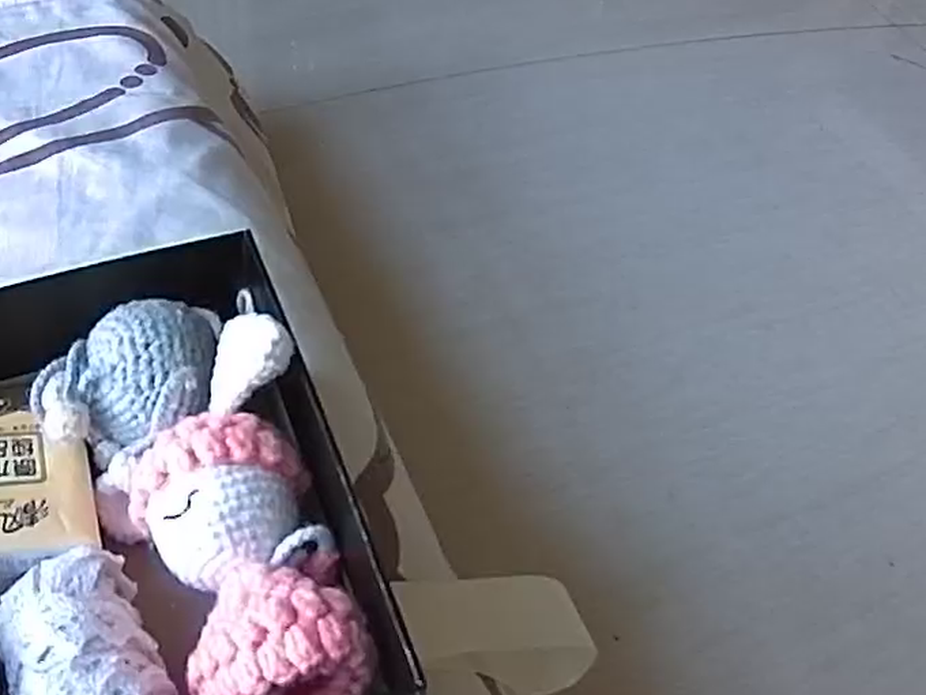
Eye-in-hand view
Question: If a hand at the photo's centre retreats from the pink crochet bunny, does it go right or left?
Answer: right

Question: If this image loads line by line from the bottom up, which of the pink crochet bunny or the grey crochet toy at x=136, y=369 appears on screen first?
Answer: the pink crochet bunny

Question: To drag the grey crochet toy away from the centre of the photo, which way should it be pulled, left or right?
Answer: left

